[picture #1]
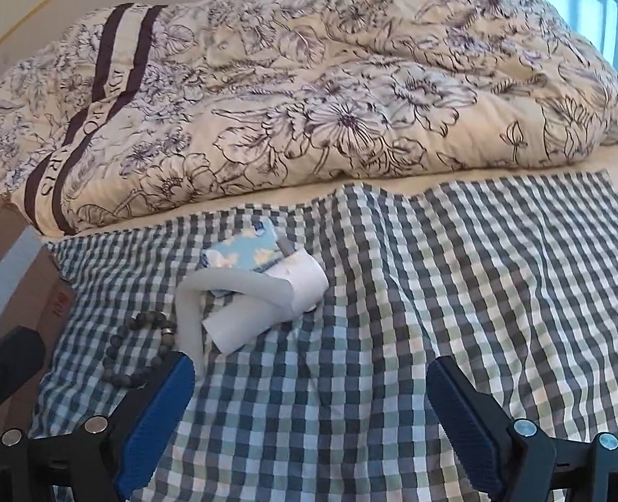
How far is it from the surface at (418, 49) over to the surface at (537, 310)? 394 millimetres
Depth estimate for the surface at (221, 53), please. 564 millimetres
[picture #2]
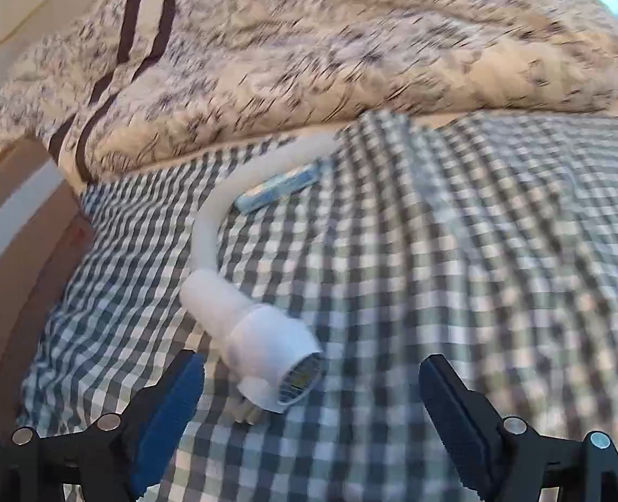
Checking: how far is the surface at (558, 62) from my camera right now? 253 millimetres
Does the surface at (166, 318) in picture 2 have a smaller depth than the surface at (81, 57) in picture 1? Yes
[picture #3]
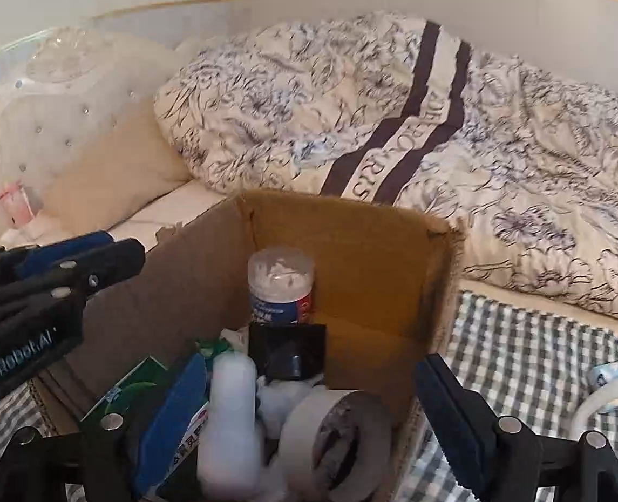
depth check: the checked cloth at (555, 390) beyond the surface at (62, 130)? No
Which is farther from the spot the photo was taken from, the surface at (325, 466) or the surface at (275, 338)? The surface at (275, 338)
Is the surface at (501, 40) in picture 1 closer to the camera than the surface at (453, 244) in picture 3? No
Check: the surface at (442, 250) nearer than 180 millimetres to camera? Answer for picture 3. No
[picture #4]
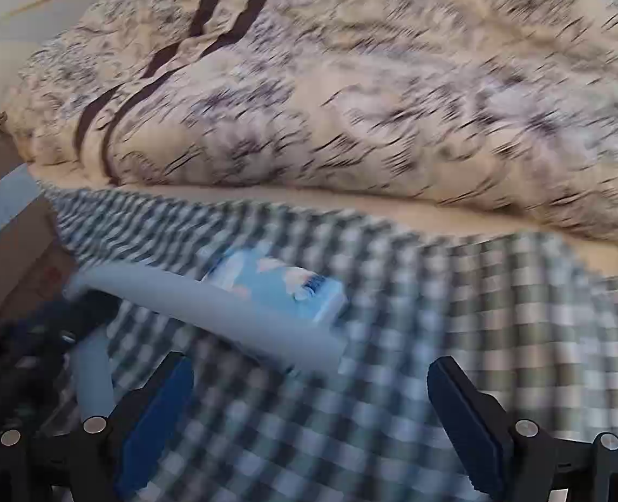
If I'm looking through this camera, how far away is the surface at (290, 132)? 240 millimetres
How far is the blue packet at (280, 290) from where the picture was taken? 157 millimetres
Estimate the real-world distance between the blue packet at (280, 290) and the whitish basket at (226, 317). 43 millimetres
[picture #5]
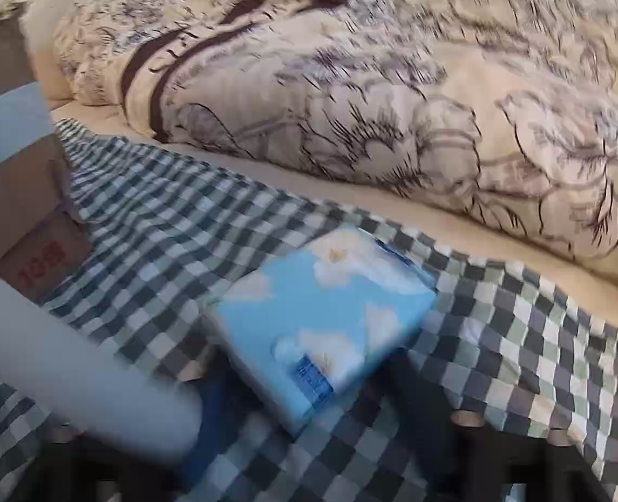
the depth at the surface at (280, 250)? 158 millimetres
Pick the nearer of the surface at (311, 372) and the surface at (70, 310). The surface at (311, 372)
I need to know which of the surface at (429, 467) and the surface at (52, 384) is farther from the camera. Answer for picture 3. The surface at (429, 467)
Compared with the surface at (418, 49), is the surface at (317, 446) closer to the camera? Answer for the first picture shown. Yes
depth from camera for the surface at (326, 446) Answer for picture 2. 145 millimetres
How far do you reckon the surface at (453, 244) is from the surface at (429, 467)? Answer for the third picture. 179 millimetres
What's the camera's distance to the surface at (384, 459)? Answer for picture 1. 165 millimetres
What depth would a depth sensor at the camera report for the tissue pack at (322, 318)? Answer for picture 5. 100 millimetres
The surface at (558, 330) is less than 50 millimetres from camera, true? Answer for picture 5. No
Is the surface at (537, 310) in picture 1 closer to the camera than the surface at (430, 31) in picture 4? Yes
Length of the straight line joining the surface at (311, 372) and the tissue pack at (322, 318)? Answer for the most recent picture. 17 millimetres
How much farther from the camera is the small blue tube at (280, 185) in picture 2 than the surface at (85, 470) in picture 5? 224 millimetres
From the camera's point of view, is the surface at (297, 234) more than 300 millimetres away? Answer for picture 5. No
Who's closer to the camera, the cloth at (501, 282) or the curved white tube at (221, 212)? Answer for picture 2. The cloth
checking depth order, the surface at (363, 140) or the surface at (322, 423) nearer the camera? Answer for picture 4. The surface at (322, 423)
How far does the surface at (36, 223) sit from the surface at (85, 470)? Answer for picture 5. 133 millimetres
